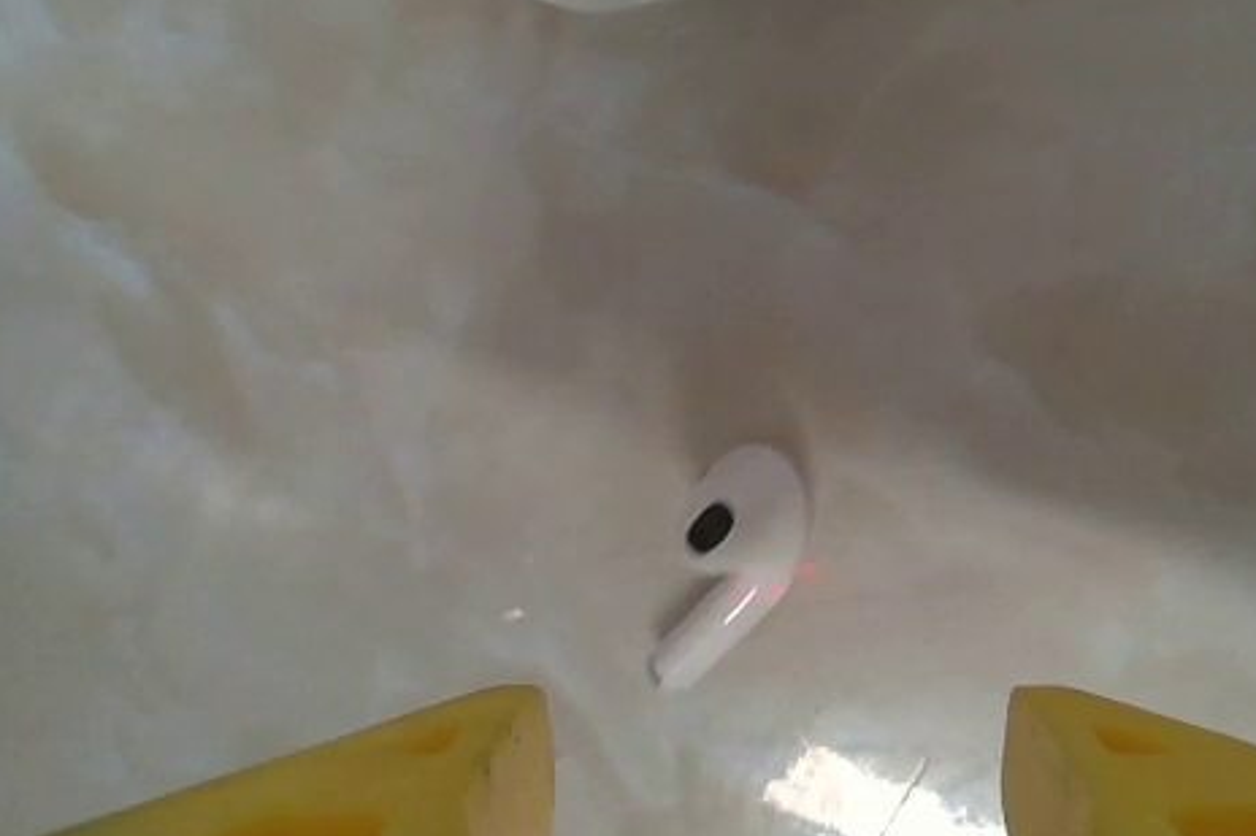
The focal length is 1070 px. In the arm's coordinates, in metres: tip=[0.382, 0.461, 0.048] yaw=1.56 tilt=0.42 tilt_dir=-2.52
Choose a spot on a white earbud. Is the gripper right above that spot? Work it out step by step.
White earbud: pixel (745, 539)
Spot straight below the gripper: (846, 608)
Offset right in the picture ≈ -0.009 m
Offset up in the picture ≈ 0.011 m
Picture right, in the arm's axes = (cos(yaw), sin(yaw)) = (cos(1.56), sin(1.56)) = (0.011, 1.000)
Picture up, in the arm's axes = (-sin(yaw), cos(yaw)) = (-1.000, 0.011)
Move = offset right × picture right + offset up × picture up = -0.009 × (0.011, 1.000) + 0.011 × (-1.000, 0.011) = (-0.011, -0.009) m
Target = tip + move = (0.382, 0.461) + (-0.011, -0.009) = (0.371, 0.452) m
Distance to move = √((-0.011)² + (-0.009)²) = 0.014 m
Lined up (within 0.02 m)? 0.014 < 0.02, so yes
